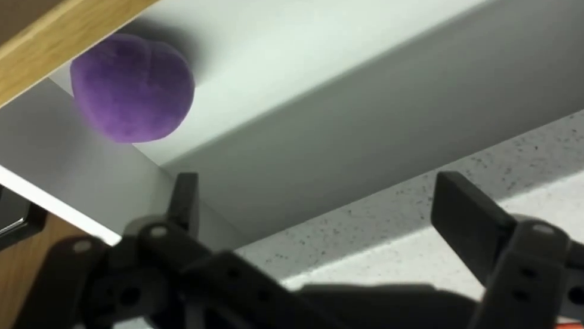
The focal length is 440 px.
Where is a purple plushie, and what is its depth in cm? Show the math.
Position in the image: (132, 88)
Endpoints: (88, 119), (182, 56)
Span in the image = √((182 − 88)² + (119 − 56)²) = 113 px
Actual span ≈ 7.1 cm
Depth = focal length × actual span ÷ span in the image = 440 × 7.1 ÷ 113 = 27.6 cm
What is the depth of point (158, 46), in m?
0.28
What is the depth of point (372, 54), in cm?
33.2
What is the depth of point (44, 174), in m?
0.27
